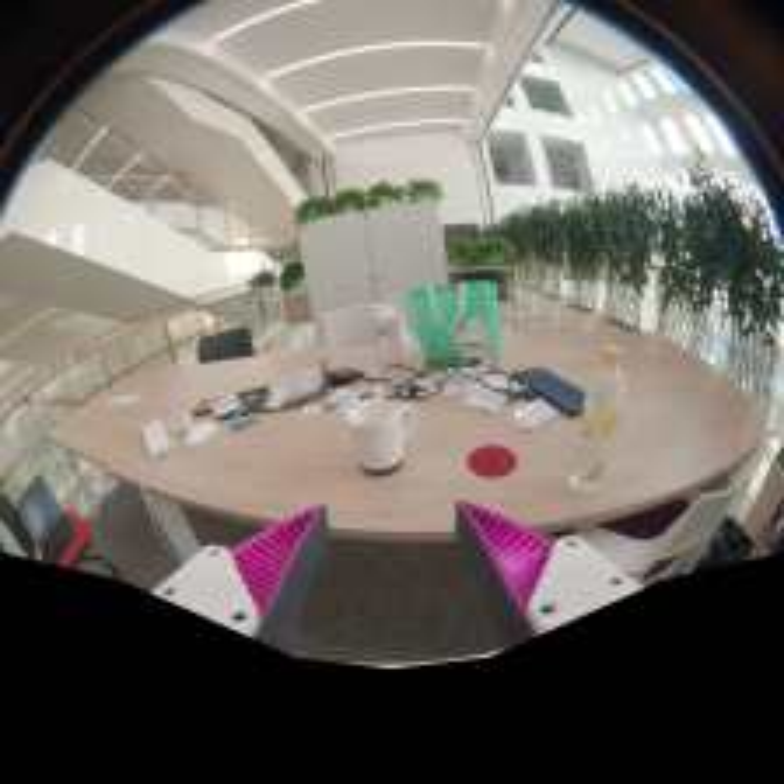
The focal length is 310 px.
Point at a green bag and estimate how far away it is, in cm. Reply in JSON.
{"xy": [453, 327], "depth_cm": 88.6}
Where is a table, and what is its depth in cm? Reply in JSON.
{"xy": [211, 484], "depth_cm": 51.6}
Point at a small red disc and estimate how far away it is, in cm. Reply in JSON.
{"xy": [491, 460], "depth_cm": 49.7}
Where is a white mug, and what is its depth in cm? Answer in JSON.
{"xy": [376, 435], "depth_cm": 46.7}
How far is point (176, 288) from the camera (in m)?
3.38
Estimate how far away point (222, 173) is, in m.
4.09
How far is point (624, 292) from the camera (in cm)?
237.8
